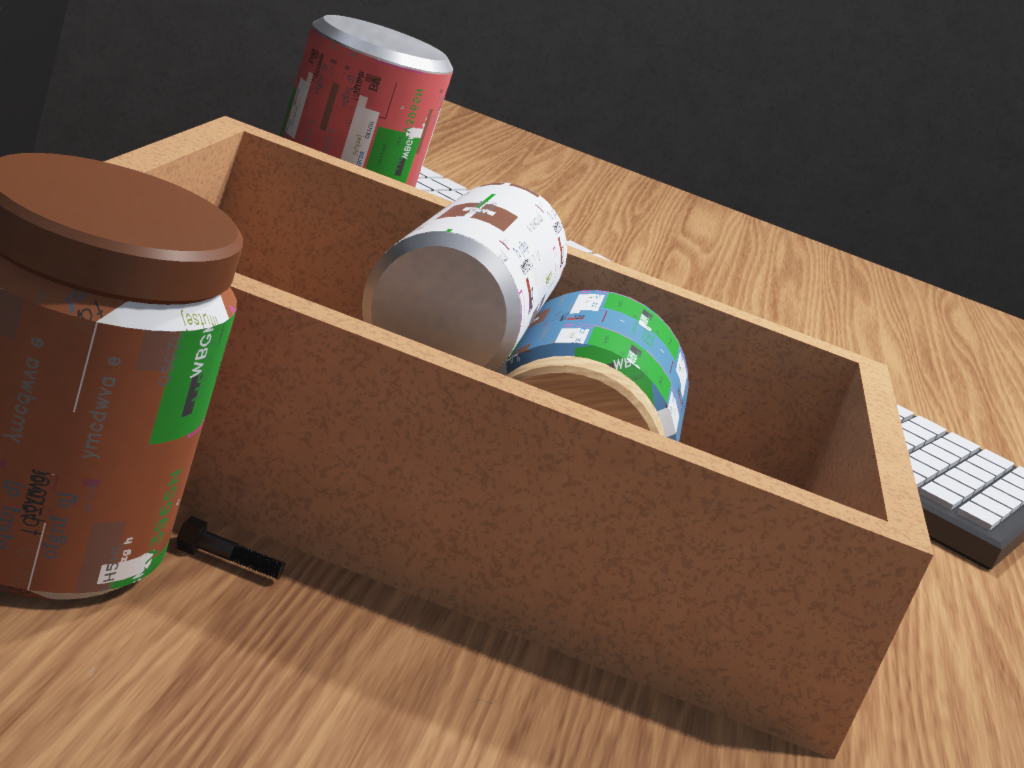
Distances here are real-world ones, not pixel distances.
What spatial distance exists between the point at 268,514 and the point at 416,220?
0.196m

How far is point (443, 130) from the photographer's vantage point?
1160mm

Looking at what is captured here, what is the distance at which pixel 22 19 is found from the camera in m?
1.259

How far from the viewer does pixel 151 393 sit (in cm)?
39.6

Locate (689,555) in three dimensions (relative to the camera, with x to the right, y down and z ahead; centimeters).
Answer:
(5.4, 5.2, 46.7)

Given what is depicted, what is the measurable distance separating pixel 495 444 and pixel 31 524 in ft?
0.455

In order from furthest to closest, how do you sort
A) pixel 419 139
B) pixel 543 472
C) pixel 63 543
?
1. pixel 419 139
2. pixel 543 472
3. pixel 63 543

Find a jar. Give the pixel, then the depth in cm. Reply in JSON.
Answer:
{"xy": [102, 366], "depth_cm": 38.5}

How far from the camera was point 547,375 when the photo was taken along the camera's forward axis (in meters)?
0.511

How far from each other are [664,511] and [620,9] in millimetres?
3543

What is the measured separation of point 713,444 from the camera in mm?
651

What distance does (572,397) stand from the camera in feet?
1.679

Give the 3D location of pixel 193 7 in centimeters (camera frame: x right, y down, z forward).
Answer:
(-76.1, -90.0, 366.9)

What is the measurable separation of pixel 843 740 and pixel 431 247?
0.662ft

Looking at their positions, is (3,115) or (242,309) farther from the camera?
(3,115)

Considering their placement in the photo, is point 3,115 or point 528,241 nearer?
point 528,241

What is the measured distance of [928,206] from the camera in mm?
4242

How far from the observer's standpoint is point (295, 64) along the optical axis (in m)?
3.767
